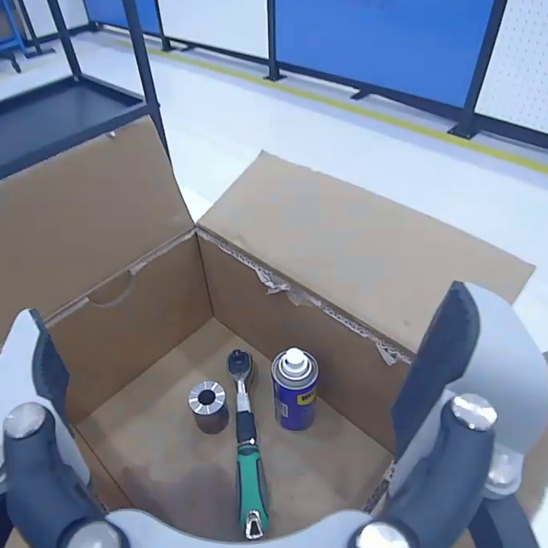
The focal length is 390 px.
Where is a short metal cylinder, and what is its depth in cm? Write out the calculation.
Location: (209, 408)
Endpoints: (199, 383), (221, 431)
Size in pixels = √((221 − 199)² + (431 − 383)²) = 53 px
True size ≈ 5.7 cm
Depth = focal length × true size ÷ size in pixels = 390 × 5.7 ÷ 53 = 41.9 cm
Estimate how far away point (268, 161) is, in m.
0.449
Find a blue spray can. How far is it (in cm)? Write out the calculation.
Location: (291, 391)
Endpoints: (273, 389), (316, 389)
Size in pixels = 316 − 273 = 43 px
True size ≈ 3.9 cm
Depth = focal length × true size ÷ size in pixels = 390 × 3.9 ÷ 43 = 35.4 cm
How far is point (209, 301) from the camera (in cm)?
50.7
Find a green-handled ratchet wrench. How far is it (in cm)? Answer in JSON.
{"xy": [245, 440], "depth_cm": 39.4}
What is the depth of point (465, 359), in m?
0.081
